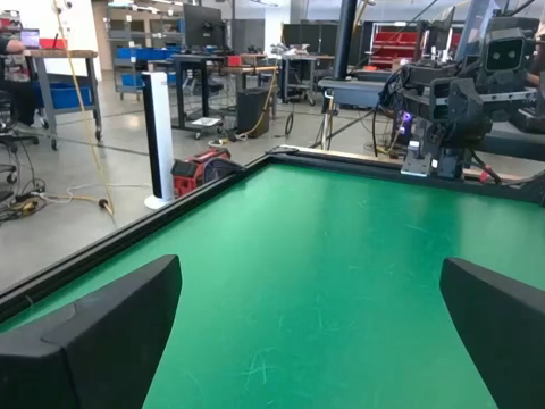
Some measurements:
- depth to the surface at (209, 18): 389.5 cm
- closer: the surface at (223, 175) or the surface at (90, 260): the surface at (90, 260)
- the surface at (27, 248) depth beyond the surface at (291, 337): 157.9 cm
